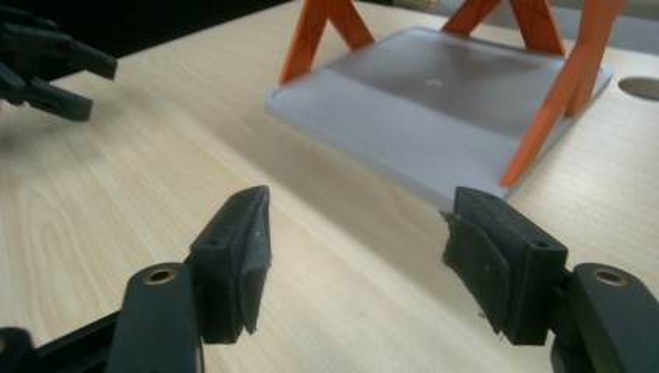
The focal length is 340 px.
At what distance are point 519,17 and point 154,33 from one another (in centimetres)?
61.5

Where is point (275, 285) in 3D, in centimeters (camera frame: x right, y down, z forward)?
(-3.0, 5.6, 19.0)

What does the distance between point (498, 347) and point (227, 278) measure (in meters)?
0.14

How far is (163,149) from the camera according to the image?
29.9 centimetres

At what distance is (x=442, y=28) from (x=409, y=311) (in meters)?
0.38

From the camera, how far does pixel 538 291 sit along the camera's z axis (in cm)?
6.9

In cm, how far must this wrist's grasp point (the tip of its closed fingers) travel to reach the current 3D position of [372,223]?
10.9

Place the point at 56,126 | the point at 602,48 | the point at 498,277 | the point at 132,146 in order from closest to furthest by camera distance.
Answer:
the point at 498,277, the point at 602,48, the point at 132,146, the point at 56,126

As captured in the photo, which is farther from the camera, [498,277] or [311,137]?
[311,137]

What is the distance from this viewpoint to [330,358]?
160 mm

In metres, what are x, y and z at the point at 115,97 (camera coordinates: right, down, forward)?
(-0.247, -0.103, 0.388)

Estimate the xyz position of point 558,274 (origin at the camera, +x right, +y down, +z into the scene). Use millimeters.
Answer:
(46, 18, 68)

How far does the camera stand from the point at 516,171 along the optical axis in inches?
8.31

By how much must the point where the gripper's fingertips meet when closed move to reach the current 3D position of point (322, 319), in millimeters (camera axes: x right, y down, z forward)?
(-12, 62, 61)

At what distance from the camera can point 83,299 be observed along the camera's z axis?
7.61 inches

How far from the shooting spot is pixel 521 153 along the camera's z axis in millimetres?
210

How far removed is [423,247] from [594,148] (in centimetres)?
16.9

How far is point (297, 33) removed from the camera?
1.082 ft

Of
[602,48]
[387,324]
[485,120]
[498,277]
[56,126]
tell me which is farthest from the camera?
[56,126]

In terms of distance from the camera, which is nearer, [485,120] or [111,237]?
[111,237]

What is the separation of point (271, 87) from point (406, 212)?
22.4cm

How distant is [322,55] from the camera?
0.42 metres

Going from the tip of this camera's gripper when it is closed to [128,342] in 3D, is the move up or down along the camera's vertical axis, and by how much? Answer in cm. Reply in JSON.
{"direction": "down", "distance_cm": 1.6}

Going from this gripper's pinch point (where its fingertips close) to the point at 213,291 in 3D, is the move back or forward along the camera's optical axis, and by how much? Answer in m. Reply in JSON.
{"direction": "back", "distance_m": 0.044}

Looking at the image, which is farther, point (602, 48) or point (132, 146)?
point (132, 146)

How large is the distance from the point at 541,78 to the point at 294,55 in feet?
0.79

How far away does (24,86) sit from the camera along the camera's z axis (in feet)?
0.86
